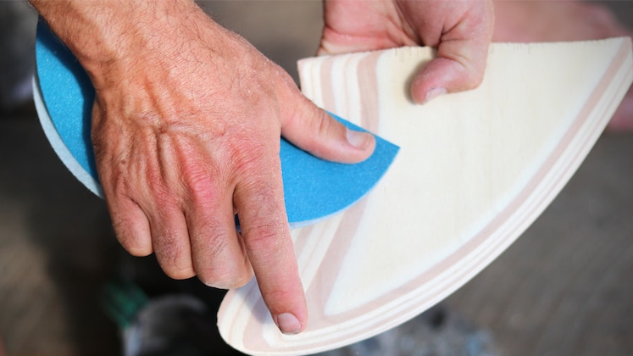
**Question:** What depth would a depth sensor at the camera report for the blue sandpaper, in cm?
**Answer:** Looking through the camera, the blue sandpaper is about 46.3 cm away.

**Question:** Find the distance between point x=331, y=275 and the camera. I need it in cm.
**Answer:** The distance from the camera to point x=331, y=275 is 46.3 cm.

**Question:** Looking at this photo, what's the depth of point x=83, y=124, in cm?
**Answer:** Looking through the camera, point x=83, y=124 is about 45.8 cm away.

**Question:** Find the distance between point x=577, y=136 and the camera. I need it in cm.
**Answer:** Measured from the camera, point x=577, y=136 is 47.7 cm away.

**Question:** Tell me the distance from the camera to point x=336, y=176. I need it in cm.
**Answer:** As far as I can tell, point x=336, y=176 is 46.8 cm from the camera.

